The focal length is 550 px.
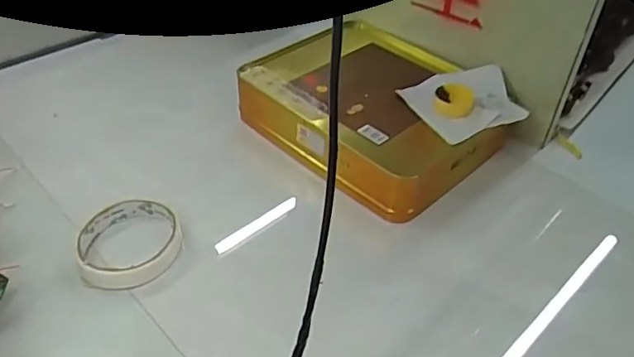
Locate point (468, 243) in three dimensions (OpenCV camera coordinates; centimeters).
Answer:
(13.8, 6.0, 50.0)

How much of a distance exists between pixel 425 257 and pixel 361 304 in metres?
0.08

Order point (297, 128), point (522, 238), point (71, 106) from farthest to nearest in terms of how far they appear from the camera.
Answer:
point (71, 106) → point (297, 128) → point (522, 238)

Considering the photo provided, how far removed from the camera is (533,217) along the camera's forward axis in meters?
0.53

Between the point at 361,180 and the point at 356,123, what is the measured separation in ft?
0.20

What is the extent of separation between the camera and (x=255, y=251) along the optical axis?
47.4 centimetres

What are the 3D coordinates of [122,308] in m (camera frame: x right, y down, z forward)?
(-0.152, 0.102, 0.429)

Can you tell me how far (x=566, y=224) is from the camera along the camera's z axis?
512 mm

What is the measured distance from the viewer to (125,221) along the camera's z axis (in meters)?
0.50

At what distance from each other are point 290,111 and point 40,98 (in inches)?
12.07

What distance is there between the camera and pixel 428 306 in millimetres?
443

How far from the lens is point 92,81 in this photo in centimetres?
66.3

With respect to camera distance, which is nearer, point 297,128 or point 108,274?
point 108,274

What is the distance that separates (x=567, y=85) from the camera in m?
0.56

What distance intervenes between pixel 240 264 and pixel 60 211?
0.18 metres

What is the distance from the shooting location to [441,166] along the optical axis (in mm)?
517

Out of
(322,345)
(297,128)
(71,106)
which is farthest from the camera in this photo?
(71,106)

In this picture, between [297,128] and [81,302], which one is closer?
[81,302]

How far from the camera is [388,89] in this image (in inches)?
23.09

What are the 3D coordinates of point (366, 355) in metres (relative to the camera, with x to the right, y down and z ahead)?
(0.036, 0.130, 0.403)

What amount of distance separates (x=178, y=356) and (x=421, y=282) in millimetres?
204

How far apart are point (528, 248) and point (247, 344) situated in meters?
0.26
